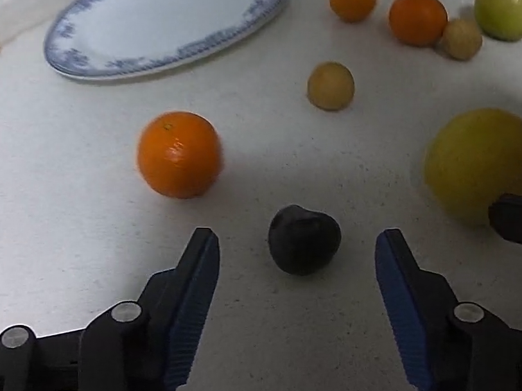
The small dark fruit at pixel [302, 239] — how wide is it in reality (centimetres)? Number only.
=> 2.6
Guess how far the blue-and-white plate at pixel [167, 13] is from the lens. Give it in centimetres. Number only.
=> 31.0
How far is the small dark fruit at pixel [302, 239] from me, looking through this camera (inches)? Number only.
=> 5.5
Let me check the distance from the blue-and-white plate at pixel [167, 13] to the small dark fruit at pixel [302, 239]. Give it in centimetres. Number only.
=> 24.8
